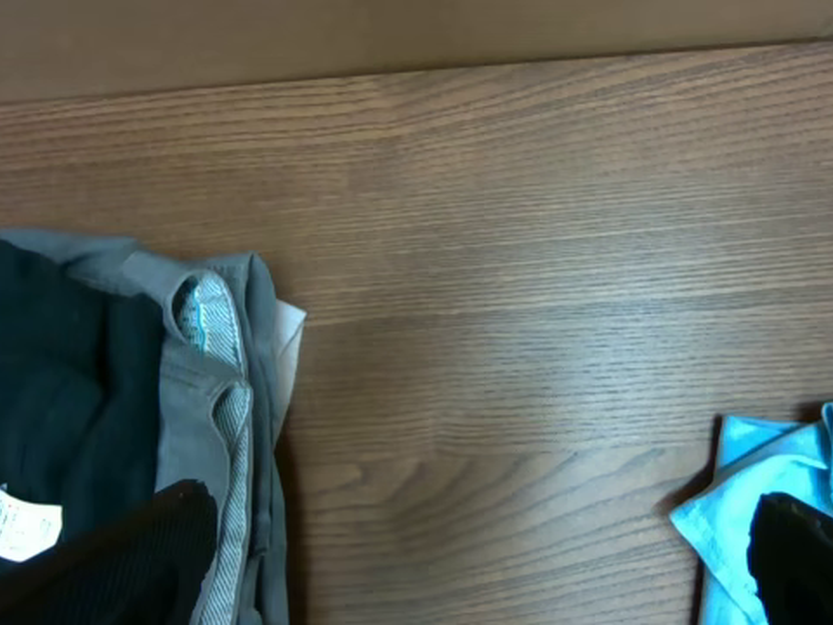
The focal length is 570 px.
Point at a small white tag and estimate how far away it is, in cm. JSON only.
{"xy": [23, 523], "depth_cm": 25.1}
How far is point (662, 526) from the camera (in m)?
0.339
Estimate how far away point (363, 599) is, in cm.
33.9
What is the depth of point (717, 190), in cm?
36.1
